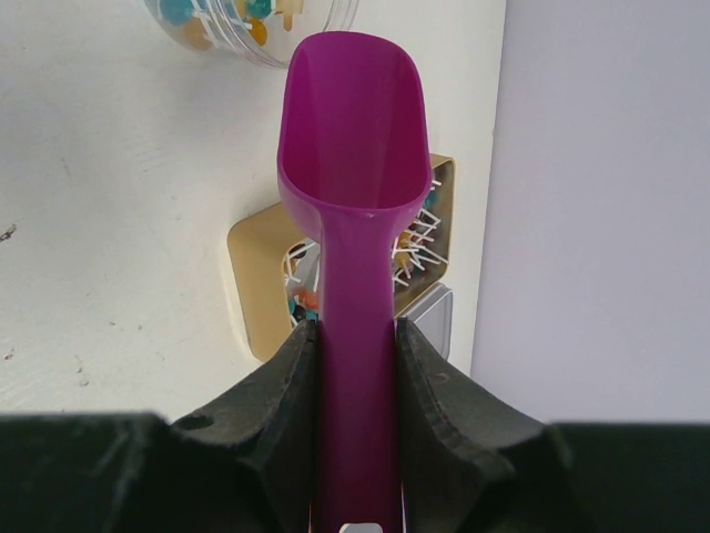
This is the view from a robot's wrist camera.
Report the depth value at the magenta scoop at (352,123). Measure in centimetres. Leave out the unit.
20.4
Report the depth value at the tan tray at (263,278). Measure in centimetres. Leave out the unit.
29.0
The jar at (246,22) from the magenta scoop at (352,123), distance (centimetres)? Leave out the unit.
9.2
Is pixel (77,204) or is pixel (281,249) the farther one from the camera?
pixel (281,249)
